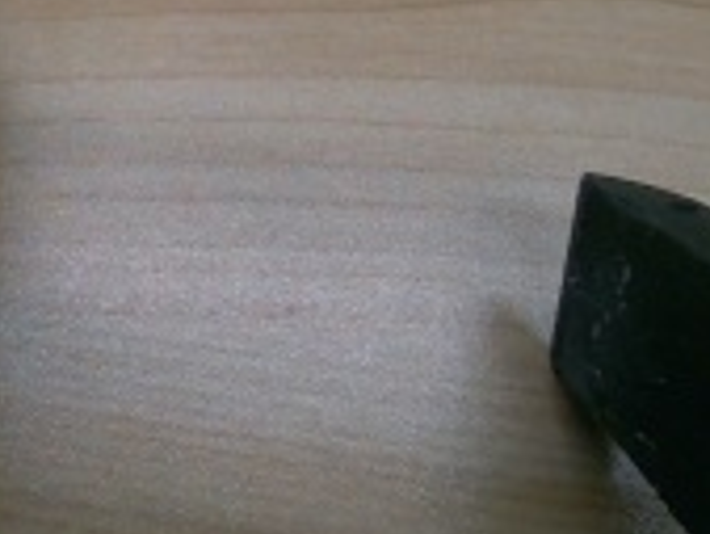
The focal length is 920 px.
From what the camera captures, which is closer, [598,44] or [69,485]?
[69,485]

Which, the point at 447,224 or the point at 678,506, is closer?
the point at 678,506

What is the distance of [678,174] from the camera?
126 millimetres

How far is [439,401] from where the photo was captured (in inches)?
4.25

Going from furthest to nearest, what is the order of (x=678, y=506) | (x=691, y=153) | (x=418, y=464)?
(x=691, y=153)
(x=418, y=464)
(x=678, y=506)

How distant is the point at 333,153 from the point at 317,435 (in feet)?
0.119

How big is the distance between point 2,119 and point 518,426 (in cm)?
7.3

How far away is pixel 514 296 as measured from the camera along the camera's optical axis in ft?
0.378

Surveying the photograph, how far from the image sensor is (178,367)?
103mm

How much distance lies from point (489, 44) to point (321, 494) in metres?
0.066

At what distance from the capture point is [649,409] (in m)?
0.086

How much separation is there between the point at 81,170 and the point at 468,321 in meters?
0.050

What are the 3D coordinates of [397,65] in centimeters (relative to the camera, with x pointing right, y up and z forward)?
(0.5, 2.7, 12.6)

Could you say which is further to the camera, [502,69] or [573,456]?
[502,69]

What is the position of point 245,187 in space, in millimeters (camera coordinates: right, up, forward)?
(-14, 10, 114)

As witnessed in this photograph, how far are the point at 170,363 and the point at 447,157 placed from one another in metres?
0.045

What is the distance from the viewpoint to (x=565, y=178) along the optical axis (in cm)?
12.3

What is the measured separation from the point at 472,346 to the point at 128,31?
0.061 metres

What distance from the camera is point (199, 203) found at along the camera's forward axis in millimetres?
112

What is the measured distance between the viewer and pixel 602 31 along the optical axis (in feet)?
0.441

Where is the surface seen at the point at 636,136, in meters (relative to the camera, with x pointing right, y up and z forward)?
(0.036, 0.017, 0.128)

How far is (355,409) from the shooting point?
0.346 feet

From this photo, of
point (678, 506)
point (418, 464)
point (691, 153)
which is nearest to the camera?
point (678, 506)
